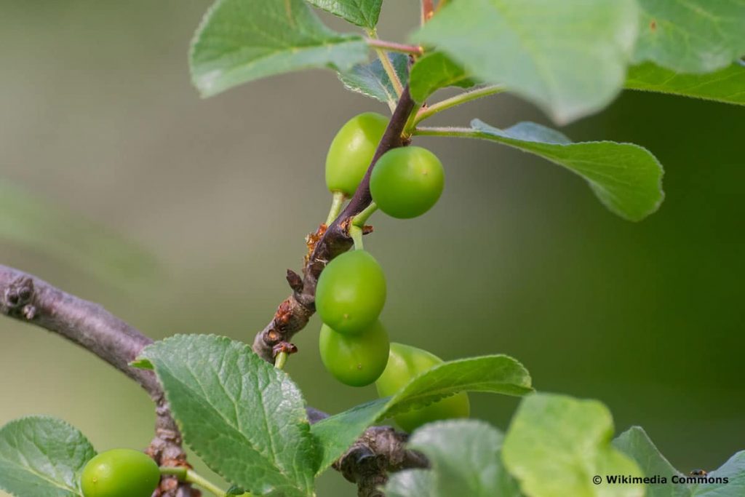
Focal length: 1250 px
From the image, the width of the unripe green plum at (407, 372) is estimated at 20 millimetres.
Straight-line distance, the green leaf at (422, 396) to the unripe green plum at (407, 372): 42 millimetres.
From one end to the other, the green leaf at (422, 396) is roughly 51 millimetres.
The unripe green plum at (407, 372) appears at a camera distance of 345 millimetres.
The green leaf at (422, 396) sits 303 millimetres from the camera.
